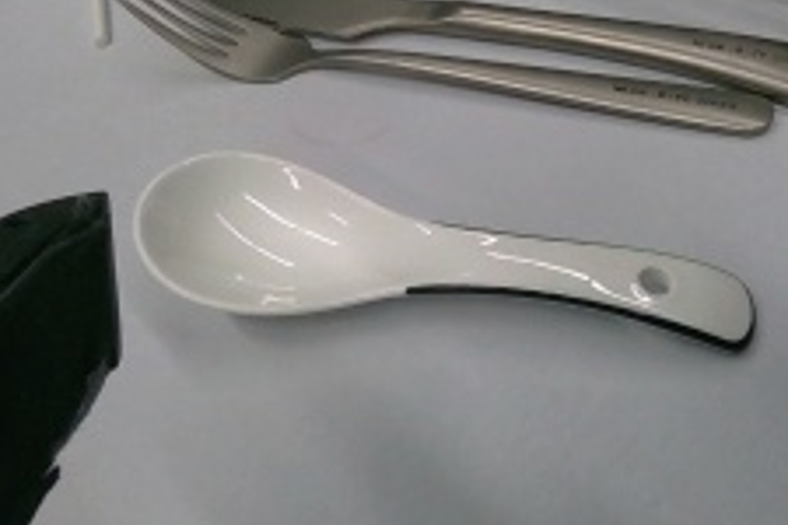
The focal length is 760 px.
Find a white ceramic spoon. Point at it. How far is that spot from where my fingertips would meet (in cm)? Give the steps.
Where the fingertips would meet: pixel (458, 205), depth ≈ 11.2 cm
White ceramic spoon: pixel (358, 250), depth ≈ 18.1 cm
Ahead = object depth - fingertip depth = 18.1 - 11.2 = 6.9 cm
Right of the fingertips ≈ -1.8 cm
Down from the fingertips ≈ 1.5 cm
Distance = √(ahead² + right² + down²) = √(6.9² + (-1.8)² + 1.5²) = 7.3 cm
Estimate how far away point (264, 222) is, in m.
0.182
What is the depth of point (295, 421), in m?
0.158
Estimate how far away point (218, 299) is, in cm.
16.9
